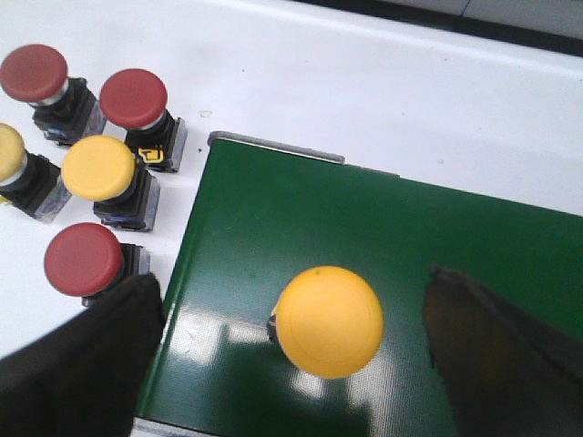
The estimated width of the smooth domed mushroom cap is 4 cm.
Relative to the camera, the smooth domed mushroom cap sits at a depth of 16 cm.
